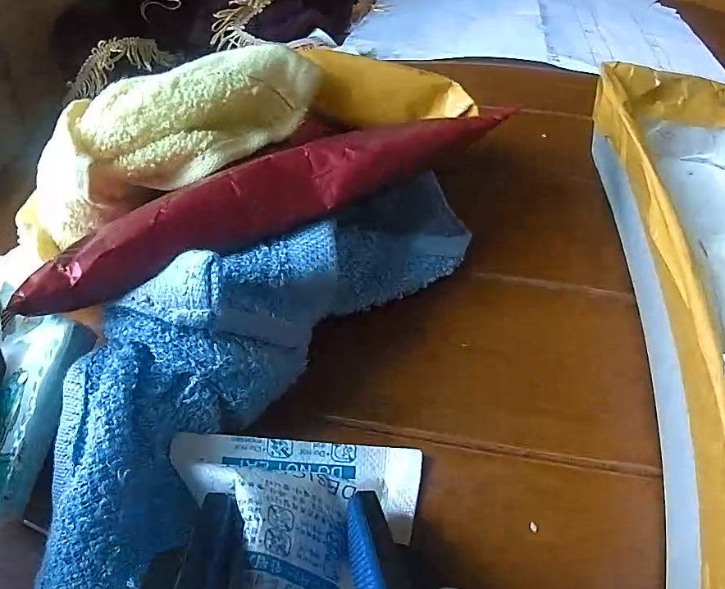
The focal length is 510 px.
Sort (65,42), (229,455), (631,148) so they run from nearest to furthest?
(229,455), (631,148), (65,42)

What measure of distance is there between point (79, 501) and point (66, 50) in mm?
407

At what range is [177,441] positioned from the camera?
0.382 ft

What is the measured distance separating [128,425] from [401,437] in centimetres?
7.5

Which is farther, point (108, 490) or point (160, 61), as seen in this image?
point (160, 61)

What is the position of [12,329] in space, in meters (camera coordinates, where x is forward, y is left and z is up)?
(0.157, 0.130, -0.009)

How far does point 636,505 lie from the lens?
116mm

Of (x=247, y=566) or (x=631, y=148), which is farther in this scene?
(x=631, y=148)

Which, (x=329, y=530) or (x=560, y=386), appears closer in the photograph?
(x=329, y=530)

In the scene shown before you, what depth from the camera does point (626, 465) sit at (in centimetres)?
12.5

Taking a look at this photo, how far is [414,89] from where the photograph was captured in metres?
0.18

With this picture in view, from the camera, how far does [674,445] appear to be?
0.368 ft

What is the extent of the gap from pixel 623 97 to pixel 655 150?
0.06 m

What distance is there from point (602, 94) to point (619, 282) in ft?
0.23

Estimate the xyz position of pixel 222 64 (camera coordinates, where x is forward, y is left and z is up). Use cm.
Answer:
(15.4, 4.4, 7.9)

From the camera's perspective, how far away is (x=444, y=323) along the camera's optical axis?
165 mm

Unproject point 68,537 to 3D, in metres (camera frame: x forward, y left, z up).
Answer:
(0.093, 0.067, -0.055)

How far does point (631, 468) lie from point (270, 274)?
4.50 inches

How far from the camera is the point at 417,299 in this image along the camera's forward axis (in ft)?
0.57

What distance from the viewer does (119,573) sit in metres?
0.09

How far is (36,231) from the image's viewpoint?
6.71 inches

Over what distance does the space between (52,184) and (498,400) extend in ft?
0.55

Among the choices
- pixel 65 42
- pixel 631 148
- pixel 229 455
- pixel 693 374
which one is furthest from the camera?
pixel 65 42
